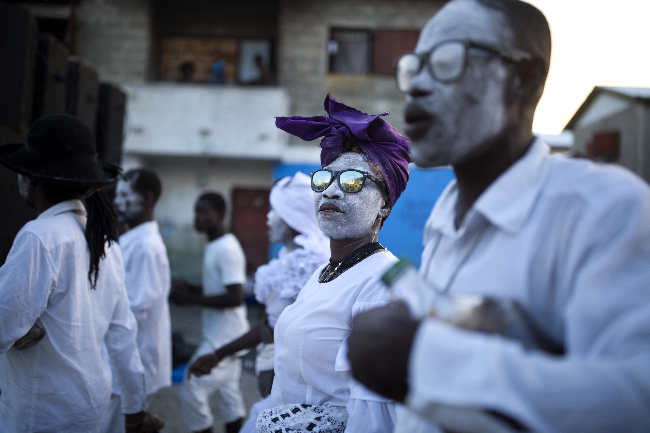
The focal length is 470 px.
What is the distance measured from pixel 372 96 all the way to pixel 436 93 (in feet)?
40.7

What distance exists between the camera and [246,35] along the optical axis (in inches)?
535

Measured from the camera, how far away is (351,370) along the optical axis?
1232mm

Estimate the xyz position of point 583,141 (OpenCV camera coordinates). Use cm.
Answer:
(563, -163, 1024)

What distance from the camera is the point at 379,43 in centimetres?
1320

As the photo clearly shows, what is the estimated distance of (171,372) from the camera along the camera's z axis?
478cm

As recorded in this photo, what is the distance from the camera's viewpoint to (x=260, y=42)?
1367 cm

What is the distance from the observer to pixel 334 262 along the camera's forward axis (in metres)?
2.22

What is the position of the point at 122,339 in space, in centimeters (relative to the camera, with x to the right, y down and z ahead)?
(-133, 81, 309)

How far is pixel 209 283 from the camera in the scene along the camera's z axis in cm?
476

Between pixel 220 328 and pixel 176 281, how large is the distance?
1400 mm

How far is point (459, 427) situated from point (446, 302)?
227mm

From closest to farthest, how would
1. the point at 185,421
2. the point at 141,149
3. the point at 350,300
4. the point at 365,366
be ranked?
the point at 365,366
the point at 350,300
the point at 185,421
the point at 141,149

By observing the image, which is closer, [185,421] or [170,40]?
[185,421]

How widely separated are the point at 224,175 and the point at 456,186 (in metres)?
12.0

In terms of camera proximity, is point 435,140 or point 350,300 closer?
point 435,140

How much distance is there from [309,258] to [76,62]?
3.45 metres

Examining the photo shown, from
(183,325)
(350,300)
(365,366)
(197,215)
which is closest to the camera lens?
(365,366)

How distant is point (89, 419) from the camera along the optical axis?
8.27ft

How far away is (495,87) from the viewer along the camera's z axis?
3.51ft

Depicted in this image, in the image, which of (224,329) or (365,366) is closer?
(365,366)

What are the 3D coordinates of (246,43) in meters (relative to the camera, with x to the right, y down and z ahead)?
(-2.27, -4.99, 13.58)

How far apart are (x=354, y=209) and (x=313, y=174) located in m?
0.30
